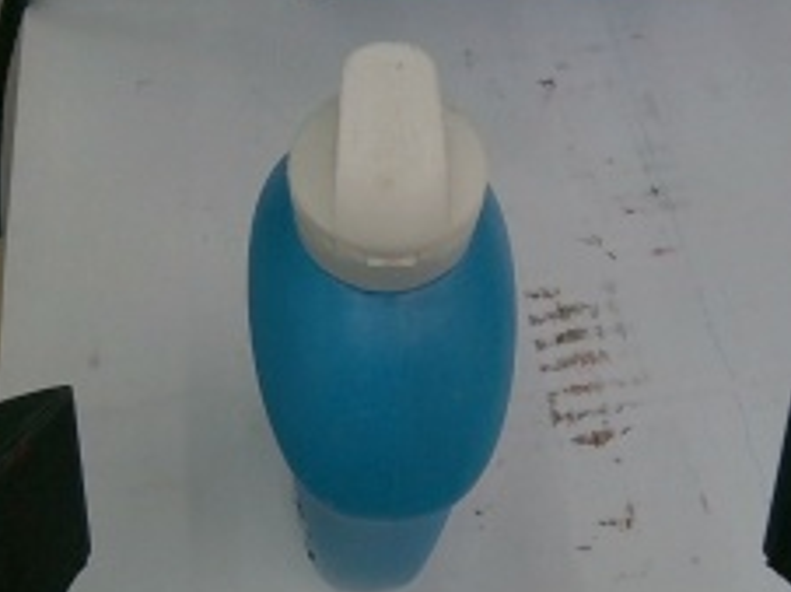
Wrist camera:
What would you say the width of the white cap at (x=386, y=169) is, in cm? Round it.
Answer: Around 3cm
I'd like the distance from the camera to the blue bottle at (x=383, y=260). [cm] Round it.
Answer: Around 12cm
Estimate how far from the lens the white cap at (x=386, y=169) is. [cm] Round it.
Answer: Around 11cm
